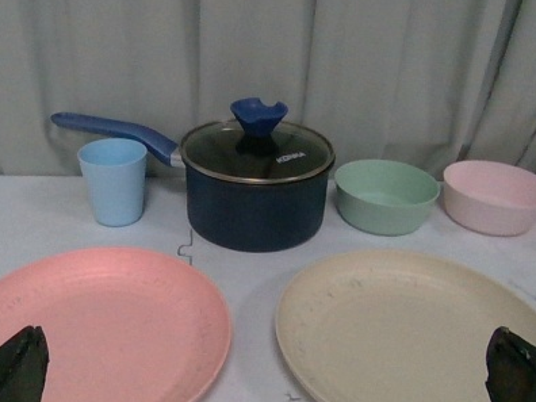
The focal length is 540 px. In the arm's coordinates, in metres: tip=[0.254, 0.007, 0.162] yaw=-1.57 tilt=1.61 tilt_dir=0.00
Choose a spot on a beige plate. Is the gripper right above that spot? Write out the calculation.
Beige plate: at (413, 345)
Spot straight below the gripper: below the image
Offset right in the image ≈ 0.170 m
Offset up in the image ≈ 0.267 m
Image right, in the arm's axes = (cos(yaw), sin(yaw)) = (cos(-1.57), sin(-1.57)) = (0.001, -1.000)
Image up, in the arm's axes = (-sin(yaw), cos(yaw)) = (1.000, 0.001)
Move = offset right * image right + offset up * image up = 0.170 * (0.001, -1.000) + 0.267 * (1.000, 0.001) = (0.267, -0.170) m
Goal = tip + move = (0.254, 0.007) + (0.267, -0.170) = (0.521, -0.163) m
Distance to move = sqrt(0.267^2 + (-0.170)^2) = 0.317 m
Lined up (within 0.02 m)? 0.317 >= 0.02, so no
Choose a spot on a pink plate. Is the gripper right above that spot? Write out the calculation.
Pink plate: at (87, 343)
Spot straight below the gripper: below the image
Offset right in the image ≈ -0.104 m
Offset up in the image ≈ 0.276 m
Image right, in the arm's axes = (cos(yaw), sin(yaw)) = (cos(-1.57), sin(-1.57)) = (0.001, -1.000)
Image up, in the arm's axes = (-sin(yaw), cos(yaw)) = (1.000, 0.001)
Move = offset right * image right + offset up * image up = -0.104 * (0.001, -1.000) + 0.276 * (1.000, 0.001) = (0.276, 0.104) m
Goal = tip + move = (0.254, 0.007) + (0.276, 0.104) = (0.530, 0.111) m
Distance to move = sqrt(0.276^2 + 0.104^2) = 0.295 m
Lined up (within 0.02 m)? 0.295 >= 0.02, so no
